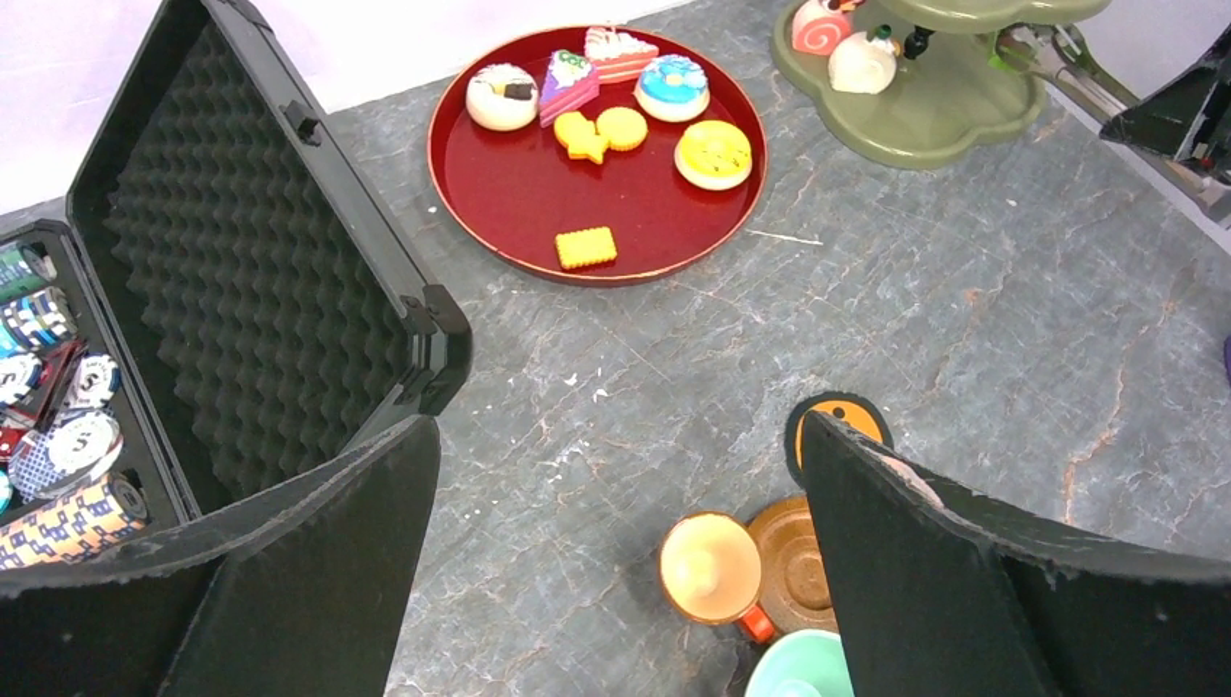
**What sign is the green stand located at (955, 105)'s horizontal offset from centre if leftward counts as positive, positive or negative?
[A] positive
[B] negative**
[B] negative

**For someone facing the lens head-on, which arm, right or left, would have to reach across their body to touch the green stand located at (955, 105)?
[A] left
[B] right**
[B] right

